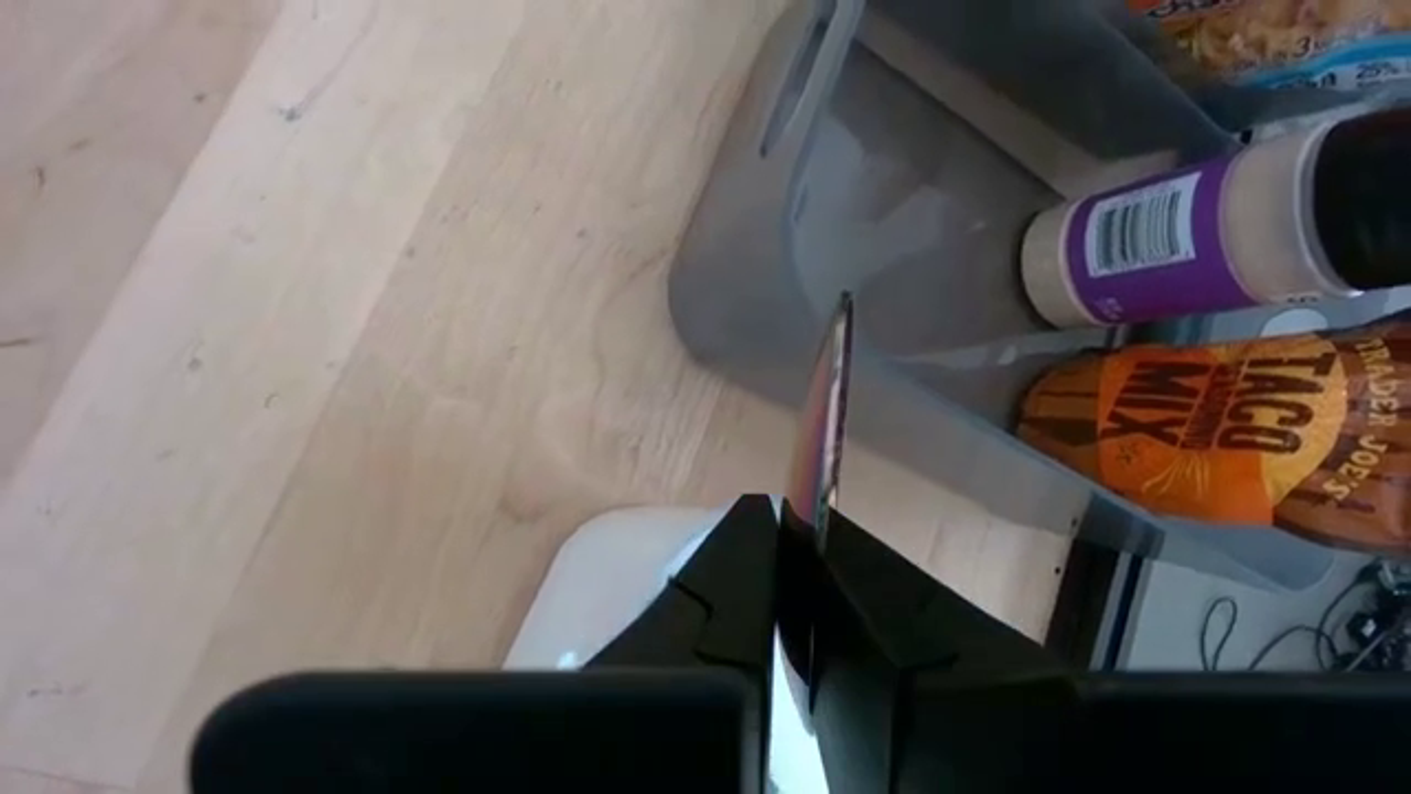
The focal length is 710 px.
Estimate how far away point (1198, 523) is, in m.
0.197
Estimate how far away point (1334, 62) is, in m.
0.224
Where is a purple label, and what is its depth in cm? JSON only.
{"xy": [1149, 265], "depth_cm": 21.4}
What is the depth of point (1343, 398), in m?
0.176
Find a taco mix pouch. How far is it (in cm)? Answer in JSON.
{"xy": [1242, 431], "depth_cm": 18.8}
